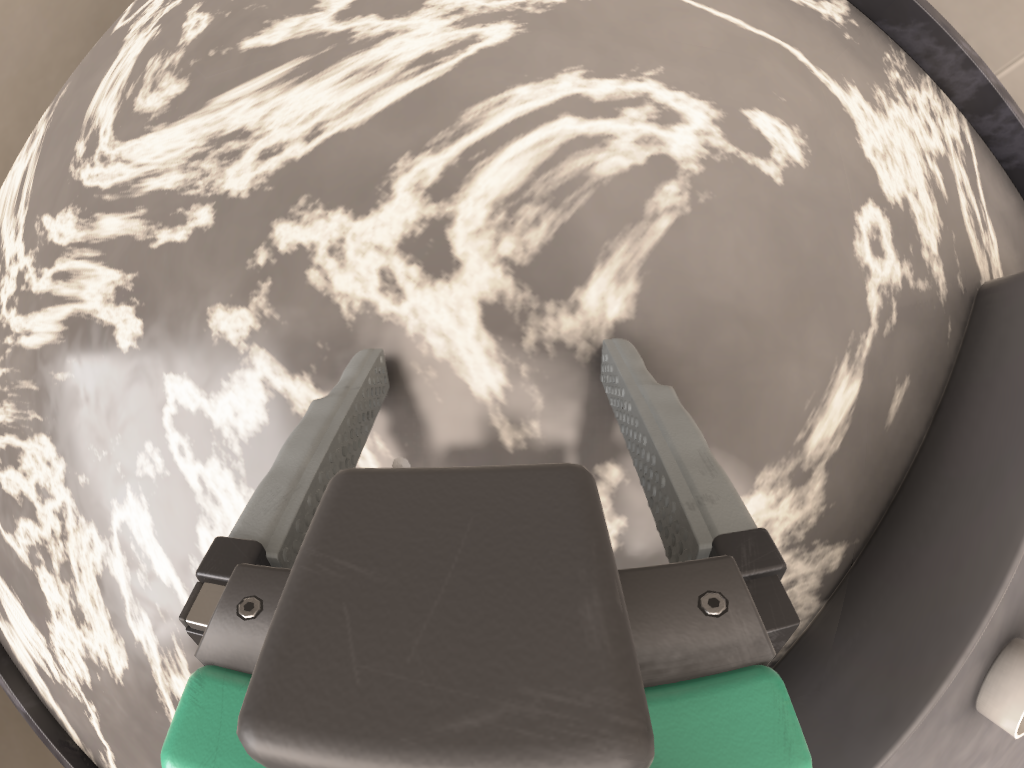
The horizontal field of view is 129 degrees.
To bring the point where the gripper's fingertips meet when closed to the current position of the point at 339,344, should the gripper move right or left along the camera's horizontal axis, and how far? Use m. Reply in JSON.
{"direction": "left", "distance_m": 0.063}

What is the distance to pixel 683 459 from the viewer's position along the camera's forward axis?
0.324ft

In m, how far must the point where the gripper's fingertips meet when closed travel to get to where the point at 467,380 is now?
0.014

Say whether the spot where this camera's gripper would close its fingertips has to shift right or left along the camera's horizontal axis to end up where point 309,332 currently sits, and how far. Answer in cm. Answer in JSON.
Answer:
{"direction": "left", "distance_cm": 7.8}

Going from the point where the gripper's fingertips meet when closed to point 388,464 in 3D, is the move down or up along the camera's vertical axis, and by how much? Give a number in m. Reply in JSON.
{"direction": "down", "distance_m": 0.040}

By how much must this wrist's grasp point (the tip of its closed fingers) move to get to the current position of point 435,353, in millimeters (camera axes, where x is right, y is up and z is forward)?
(-23, 4, 7)

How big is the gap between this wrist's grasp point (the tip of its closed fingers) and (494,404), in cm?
1.7

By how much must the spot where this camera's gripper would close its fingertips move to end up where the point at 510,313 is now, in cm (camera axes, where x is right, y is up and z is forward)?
(0.6, 2.0, 0.8)

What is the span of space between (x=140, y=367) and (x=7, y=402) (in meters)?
0.170

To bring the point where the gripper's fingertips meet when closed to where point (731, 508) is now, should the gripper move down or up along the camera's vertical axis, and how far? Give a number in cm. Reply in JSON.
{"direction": "down", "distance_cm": 3.3}

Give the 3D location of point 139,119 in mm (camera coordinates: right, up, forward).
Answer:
(-235, 167, 182)

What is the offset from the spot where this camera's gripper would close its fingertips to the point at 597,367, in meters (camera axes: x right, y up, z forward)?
(0.040, -0.001, 0.007)

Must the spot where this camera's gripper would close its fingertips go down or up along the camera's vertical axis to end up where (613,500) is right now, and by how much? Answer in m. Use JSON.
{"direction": "down", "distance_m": 0.054}

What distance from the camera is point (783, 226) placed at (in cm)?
17.7

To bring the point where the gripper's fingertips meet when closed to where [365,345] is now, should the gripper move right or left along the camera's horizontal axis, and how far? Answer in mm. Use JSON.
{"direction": "left", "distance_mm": 52}

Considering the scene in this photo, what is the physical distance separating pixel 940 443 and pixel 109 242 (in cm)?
46.2

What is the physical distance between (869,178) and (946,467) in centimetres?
15.8

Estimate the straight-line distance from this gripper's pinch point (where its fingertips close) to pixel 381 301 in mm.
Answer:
53

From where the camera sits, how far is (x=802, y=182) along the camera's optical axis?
0.584ft

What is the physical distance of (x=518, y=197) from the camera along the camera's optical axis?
178 millimetres
